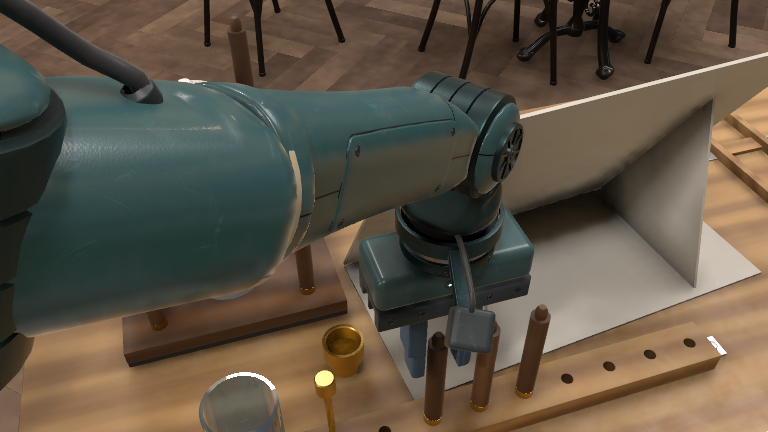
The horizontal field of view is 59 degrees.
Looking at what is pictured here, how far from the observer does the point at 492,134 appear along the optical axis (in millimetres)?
363

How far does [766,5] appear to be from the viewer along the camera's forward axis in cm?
289.5

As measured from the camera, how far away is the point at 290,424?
619 millimetres

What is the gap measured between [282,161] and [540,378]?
0.49 m

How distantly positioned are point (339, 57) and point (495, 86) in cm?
60.4

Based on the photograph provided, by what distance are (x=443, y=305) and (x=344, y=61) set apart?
220.6cm

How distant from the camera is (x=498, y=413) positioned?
60.1 cm

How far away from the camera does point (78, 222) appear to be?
0.15m

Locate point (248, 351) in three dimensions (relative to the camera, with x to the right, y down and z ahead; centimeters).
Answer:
(-13.5, 13.5, 68.0)

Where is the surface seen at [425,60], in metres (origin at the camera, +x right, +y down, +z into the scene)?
(0.156, -0.584, 2.565)

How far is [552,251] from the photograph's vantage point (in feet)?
2.55

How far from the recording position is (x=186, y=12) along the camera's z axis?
2884mm

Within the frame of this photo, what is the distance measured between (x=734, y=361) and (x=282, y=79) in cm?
203.8

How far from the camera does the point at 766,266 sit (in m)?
0.76

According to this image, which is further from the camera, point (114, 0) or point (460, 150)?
point (114, 0)

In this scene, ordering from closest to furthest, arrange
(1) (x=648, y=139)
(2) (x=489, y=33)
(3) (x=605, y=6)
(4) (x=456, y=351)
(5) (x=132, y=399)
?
1. (4) (x=456, y=351)
2. (5) (x=132, y=399)
3. (1) (x=648, y=139)
4. (3) (x=605, y=6)
5. (2) (x=489, y=33)

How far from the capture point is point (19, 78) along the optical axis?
0.478ft

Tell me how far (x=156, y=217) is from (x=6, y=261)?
0.117 ft

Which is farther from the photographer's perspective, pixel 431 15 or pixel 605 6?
pixel 431 15

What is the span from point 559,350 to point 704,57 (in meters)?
2.27

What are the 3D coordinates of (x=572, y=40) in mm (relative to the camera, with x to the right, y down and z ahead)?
(738, -687, 2674)

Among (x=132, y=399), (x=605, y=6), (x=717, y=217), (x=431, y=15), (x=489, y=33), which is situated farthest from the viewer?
(x=489, y=33)

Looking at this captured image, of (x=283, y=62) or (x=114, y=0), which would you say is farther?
(x=114, y=0)
